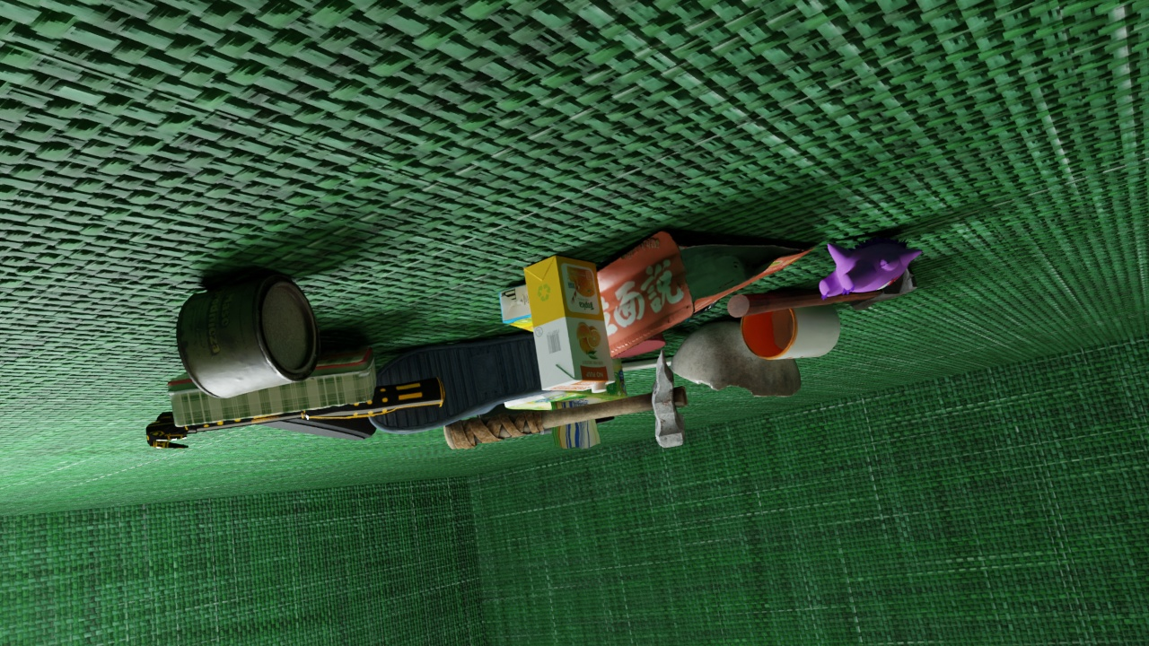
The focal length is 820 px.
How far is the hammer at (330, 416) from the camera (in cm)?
92.2
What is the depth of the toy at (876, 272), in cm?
84.8
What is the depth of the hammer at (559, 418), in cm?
105.8
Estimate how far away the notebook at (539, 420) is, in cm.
132.9
